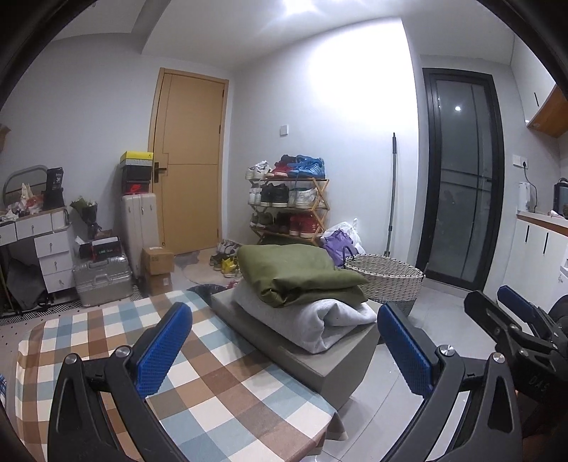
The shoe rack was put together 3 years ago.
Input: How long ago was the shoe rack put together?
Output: 3 years ago
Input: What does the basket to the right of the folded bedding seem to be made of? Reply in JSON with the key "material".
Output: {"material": "woven wicker or a similar fibre"}
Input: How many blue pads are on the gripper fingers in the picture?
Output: There are four blue pads.
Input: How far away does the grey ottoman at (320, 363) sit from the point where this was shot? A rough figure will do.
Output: Approximately 0.4 m
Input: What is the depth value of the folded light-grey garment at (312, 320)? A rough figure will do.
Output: Approximately 0.4 m
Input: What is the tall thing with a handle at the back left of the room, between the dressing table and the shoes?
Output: It is a wooden door.
